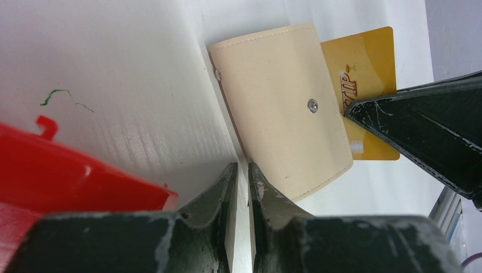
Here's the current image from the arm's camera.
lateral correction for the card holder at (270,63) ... right
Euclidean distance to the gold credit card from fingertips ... 10.1 cm
